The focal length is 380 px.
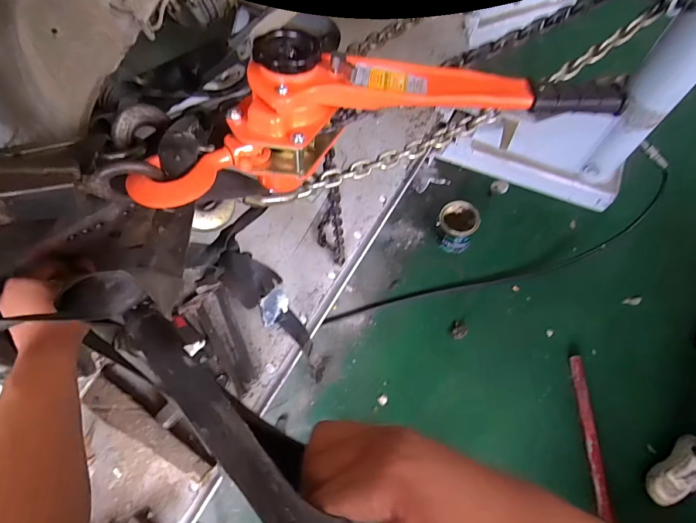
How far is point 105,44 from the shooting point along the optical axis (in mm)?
690

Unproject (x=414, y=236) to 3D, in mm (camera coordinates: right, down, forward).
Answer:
(296, -111, 1694)

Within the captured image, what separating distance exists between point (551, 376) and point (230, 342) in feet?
3.66

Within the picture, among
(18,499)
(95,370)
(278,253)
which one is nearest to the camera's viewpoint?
(18,499)

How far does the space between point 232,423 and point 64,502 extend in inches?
6.68

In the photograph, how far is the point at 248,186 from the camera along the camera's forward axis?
0.59 meters

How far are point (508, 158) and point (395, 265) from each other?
0.60 m

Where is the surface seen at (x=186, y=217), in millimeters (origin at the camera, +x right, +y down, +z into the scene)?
(-182, -50, 430)

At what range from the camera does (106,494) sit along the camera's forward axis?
2.768ft

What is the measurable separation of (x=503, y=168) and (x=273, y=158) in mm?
1172

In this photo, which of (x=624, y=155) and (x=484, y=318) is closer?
(x=624, y=155)

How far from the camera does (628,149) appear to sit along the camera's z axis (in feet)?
3.91

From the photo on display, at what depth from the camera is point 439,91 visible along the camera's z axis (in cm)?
45.3

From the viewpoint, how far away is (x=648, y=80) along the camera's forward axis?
1.03 m

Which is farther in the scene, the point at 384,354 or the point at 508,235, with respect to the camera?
the point at 508,235

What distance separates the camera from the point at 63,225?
0.46 m

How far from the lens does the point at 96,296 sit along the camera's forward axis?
352 mm

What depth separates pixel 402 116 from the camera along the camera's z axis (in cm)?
128.3

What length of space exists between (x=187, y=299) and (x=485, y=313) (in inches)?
43.40

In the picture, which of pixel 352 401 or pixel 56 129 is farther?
pixel 352 401

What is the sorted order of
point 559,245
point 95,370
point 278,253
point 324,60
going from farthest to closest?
point 559,245
point 278,253
point 95,370
point 324,60

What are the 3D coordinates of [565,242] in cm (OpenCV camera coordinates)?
(95.2, -8.3, 166.4)

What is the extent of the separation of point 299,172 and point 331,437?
33.7cm
